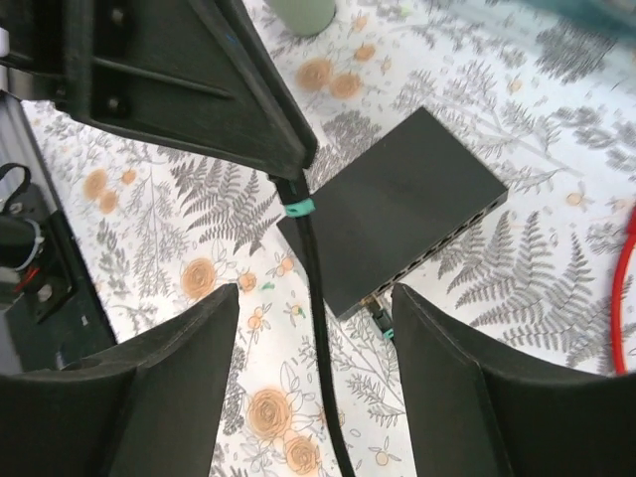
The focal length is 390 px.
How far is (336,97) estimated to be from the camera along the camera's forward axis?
0.38 metres

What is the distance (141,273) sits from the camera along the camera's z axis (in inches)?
16.46

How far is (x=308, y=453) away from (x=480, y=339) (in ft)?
0.85

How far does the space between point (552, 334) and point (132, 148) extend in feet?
1.56

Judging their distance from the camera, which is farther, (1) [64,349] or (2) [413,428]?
(1) [64,349]

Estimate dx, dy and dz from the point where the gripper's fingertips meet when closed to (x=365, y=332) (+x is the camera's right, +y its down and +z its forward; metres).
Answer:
(0.039, 0.053, 0.165)

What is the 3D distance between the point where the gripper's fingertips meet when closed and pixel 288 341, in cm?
19.9

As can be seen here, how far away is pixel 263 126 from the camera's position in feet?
0.47

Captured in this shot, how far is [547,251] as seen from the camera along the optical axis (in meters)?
0.28

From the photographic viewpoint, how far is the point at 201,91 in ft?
0.47

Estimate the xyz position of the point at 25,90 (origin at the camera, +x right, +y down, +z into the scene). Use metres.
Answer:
(-0.097, -0.050, 0.128)

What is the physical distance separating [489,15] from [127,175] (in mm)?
419

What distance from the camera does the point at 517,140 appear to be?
30.8 cm

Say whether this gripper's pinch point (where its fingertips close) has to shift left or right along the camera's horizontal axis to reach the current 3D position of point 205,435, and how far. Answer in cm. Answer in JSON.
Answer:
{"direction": "left", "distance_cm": 3.0}

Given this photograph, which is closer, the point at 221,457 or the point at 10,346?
the point at 221,457

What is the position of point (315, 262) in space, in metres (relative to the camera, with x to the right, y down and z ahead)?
(-0.001, 0.009, 0.170)

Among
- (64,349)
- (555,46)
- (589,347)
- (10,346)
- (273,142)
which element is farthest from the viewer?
(10,346)

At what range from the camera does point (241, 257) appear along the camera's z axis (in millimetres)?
375

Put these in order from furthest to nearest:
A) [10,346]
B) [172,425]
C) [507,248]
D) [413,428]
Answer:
[10,346]
[507,248]
[413,428]
[172,425]

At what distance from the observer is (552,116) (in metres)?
0.30

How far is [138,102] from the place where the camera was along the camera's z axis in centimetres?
14.8

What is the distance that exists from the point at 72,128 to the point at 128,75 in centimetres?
48.4

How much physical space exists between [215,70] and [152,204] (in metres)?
0.34

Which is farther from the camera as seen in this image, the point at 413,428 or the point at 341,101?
the point at 341,101

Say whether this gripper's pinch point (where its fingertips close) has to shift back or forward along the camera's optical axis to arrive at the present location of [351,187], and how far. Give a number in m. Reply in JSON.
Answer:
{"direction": "forward", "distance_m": 0.174}

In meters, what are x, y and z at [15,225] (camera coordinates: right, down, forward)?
(-0.358, -0.021, 0.456)
